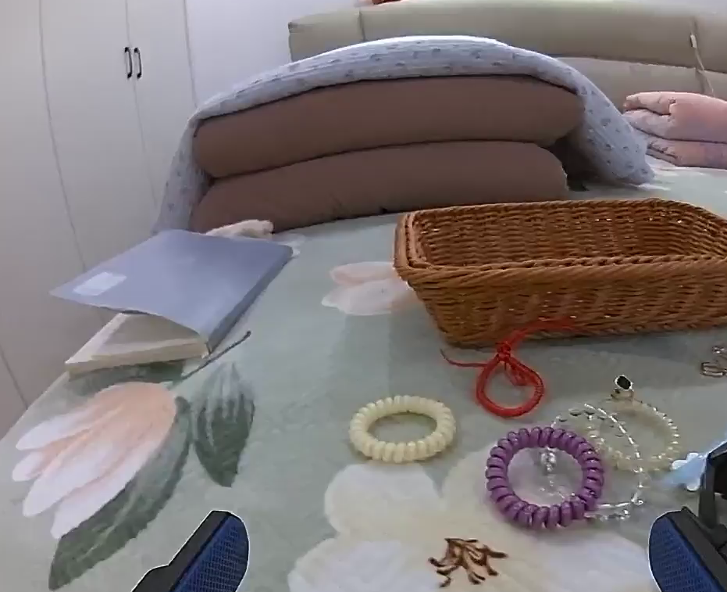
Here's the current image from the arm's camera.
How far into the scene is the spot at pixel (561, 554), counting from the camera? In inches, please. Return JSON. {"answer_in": 6.2}
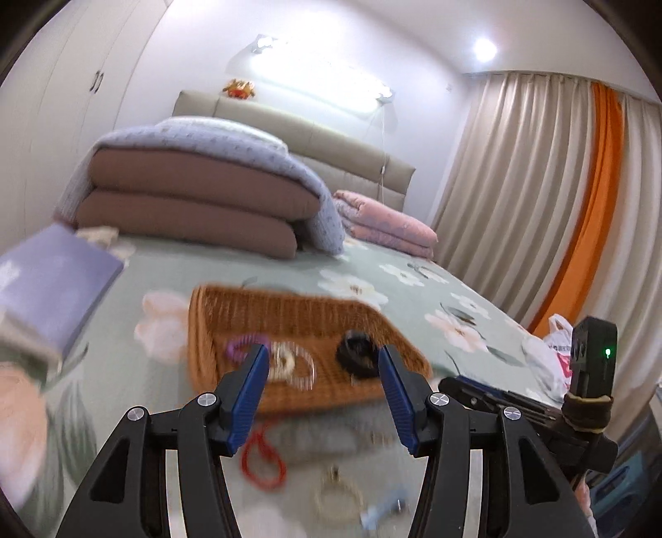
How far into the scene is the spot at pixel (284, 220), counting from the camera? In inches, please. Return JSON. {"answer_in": 27.4}
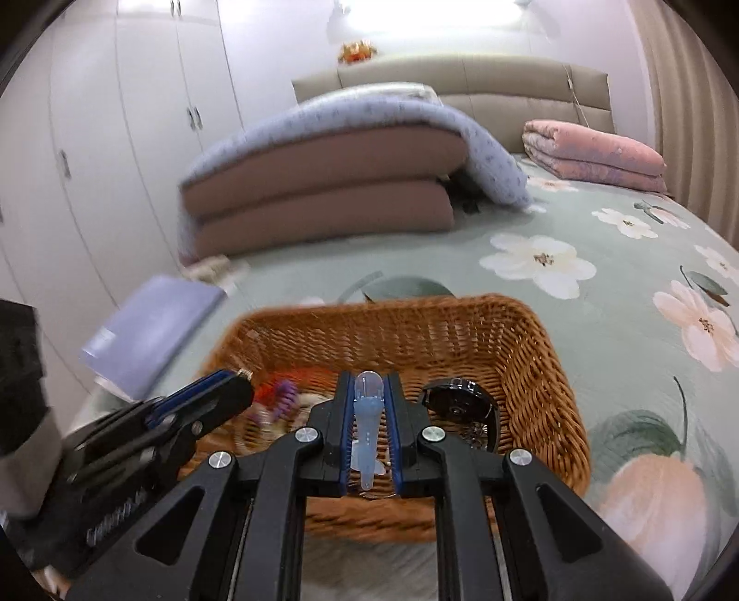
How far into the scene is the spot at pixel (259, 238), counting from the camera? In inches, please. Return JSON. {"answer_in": 22.7}
